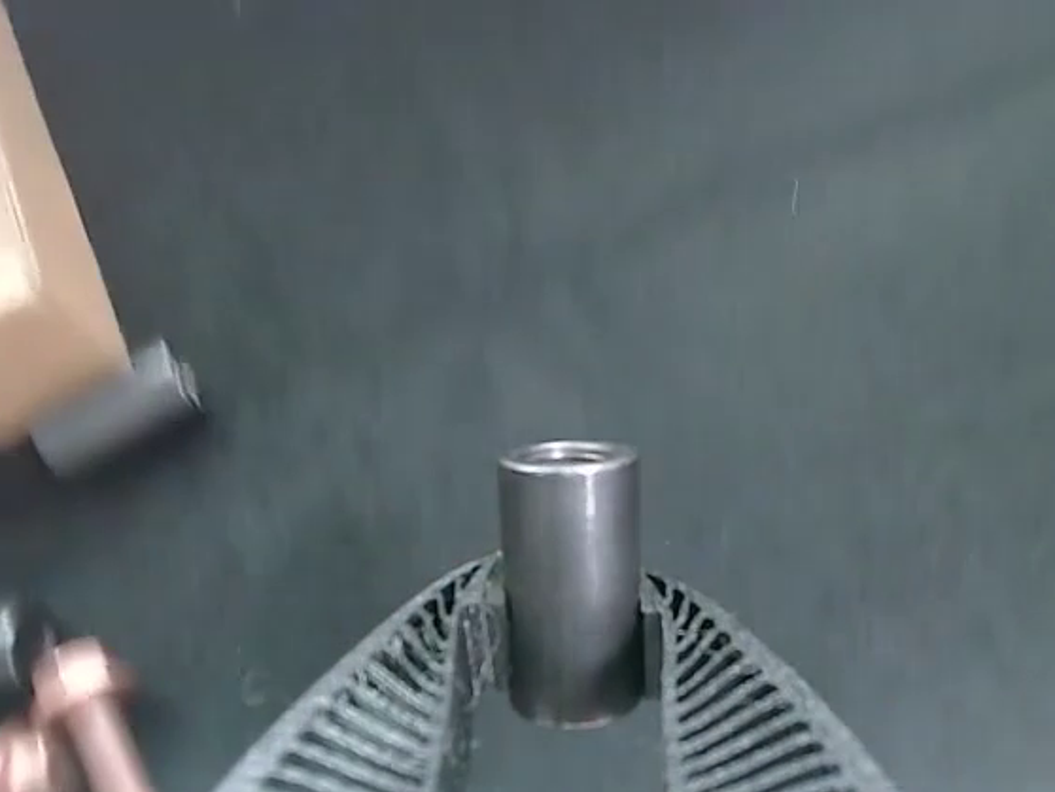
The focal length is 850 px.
Operator: Nearer to camera: the upright dark sleeve seen at (566, 569), or the loose sleeve seen at (112, 420)?
Robot: the upright dark sleeve
Operator: Measure the width of the upright dark sleeve seen at (566, 569) from the image.
Robot: 19 millimetres
Operator: distance from the upright dark sleeve seen at (566, 569) to the loose sleeve seen at (112, 420)?
Robot: 164 millimetres
Operator: I'm curious how long the upright dark sleeve seen at (566, 569) is.
Robot: 40 millimetres
